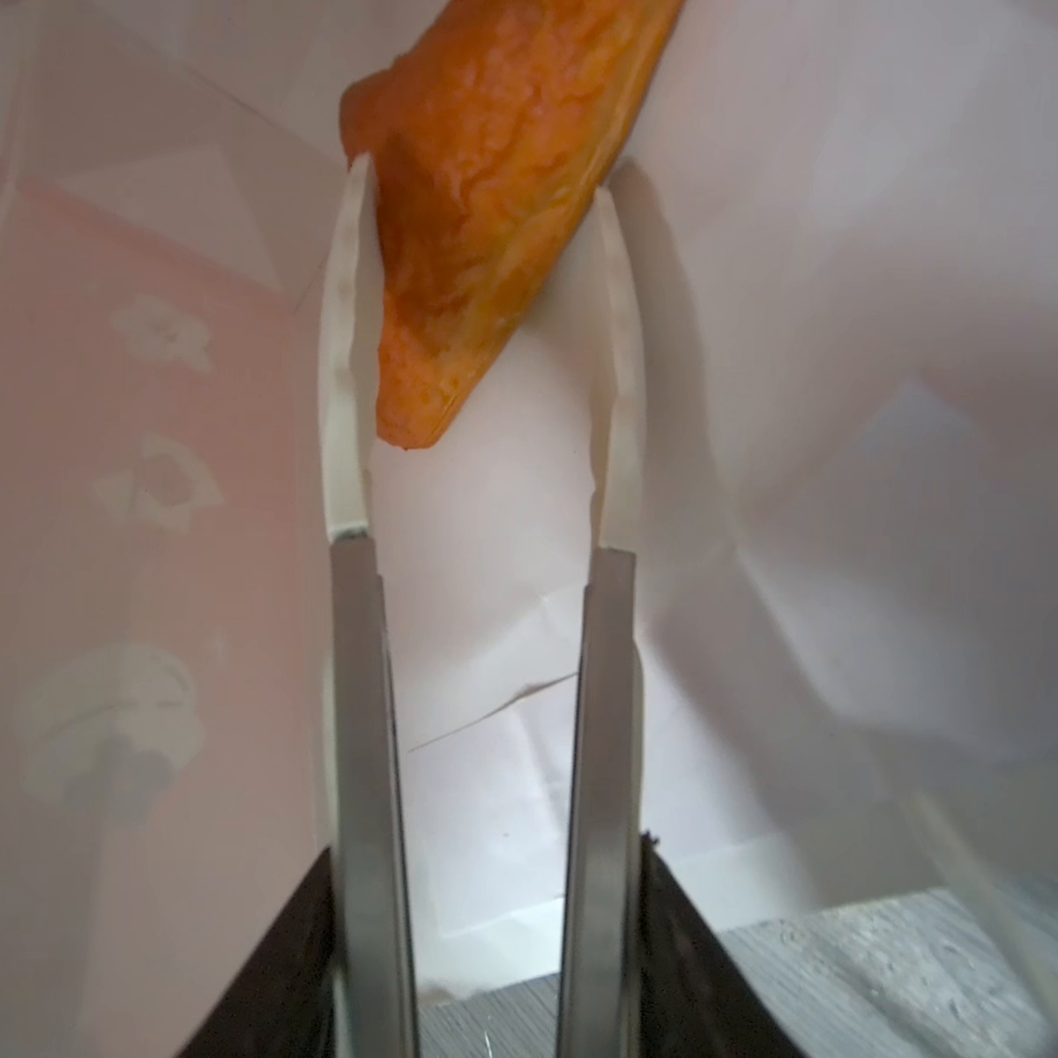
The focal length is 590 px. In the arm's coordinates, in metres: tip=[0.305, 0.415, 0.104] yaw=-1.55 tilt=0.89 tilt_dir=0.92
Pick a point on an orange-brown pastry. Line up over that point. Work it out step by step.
Orange-brown pastry: pixel (497, 137)
Spot straight below the gripper: (704, 750)
Error right in the image ≈ -0.018 m
Error up in the image ≈ 0.133 m
Image right, in the arm's axes = (cos(yaw), sin(yaw)) = (cos(-1.55), sin(-1.55)) = (0.021, -1.000)
Image up, in the arm's axes = (-sin(yaw), cos(yaw)) = (1.000, 0.021)
Move = error right * image right + error up * image up = -0.018 * (0.021, -1.000) + 0.133 * (1.000, 0.021) = (0.133, 0.021) m
Target = tip + move = (0.305, 0.415) + (0.133, 0.021) = (0.438, 0.436) m
Distance to move = sqrt(0.133^2 + 0.021^2) = 0.135 m
Lined up already (within 0.02 m)? 0.135 >= 0.02, so no
